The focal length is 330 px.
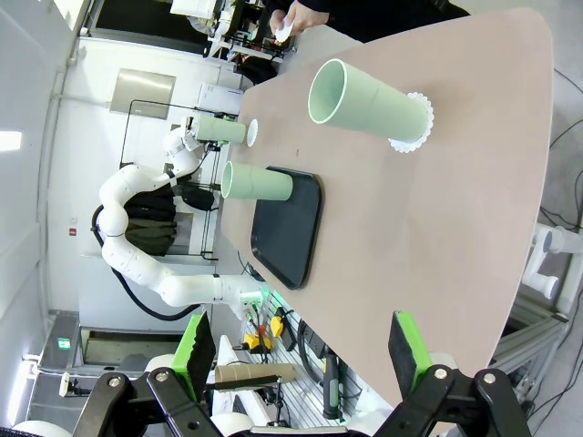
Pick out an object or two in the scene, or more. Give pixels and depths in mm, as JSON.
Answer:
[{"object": "table", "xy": [455, 228], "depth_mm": 391}]

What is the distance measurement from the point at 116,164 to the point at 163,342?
3203 millimetres

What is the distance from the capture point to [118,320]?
4056 mm

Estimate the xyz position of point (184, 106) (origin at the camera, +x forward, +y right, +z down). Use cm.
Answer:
(411.5, -150.7, -165.0)

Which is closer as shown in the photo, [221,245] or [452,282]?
[452,282]

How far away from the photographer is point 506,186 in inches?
12.91

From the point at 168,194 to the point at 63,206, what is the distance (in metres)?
1.560

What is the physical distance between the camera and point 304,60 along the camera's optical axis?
265.7cm

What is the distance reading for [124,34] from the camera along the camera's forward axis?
138.56 inches

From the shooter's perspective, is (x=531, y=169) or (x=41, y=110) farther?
(x=41, y=110)

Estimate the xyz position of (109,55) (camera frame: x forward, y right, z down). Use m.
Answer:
(3.520, -2.488, -2.300)

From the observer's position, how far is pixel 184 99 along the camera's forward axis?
409.8cm

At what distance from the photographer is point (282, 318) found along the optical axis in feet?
3.491

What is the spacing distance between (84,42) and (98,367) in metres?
4.867

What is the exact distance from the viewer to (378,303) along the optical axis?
507 millimetres

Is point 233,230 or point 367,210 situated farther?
point 233,230

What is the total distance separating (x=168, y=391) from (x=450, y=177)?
41.6 centimetres

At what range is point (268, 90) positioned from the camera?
1.019 metres
